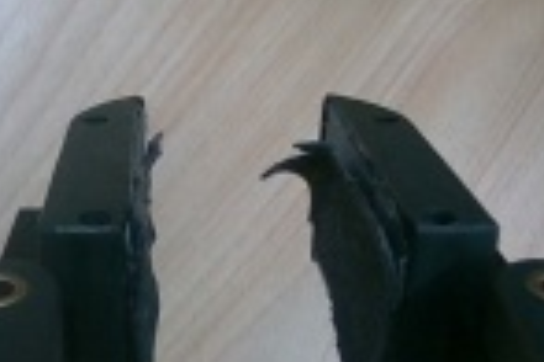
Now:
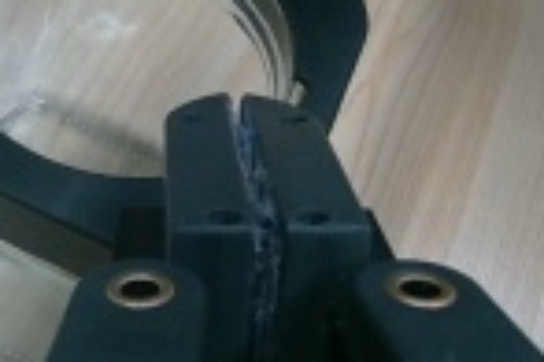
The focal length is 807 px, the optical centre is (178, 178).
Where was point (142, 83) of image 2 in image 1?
out of view
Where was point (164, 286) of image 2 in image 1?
on the gripper
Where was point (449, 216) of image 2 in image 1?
out of view
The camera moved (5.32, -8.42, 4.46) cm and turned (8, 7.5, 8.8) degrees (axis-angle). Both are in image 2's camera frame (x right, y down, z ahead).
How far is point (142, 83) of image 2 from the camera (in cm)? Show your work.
In image 1: out of view, so can't triangulate
Estimated depth ~ 22.8 cm
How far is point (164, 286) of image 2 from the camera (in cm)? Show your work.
In image 1: it moves with the camera, so can't triangulate
Estimated depth ~ 7.7 cm
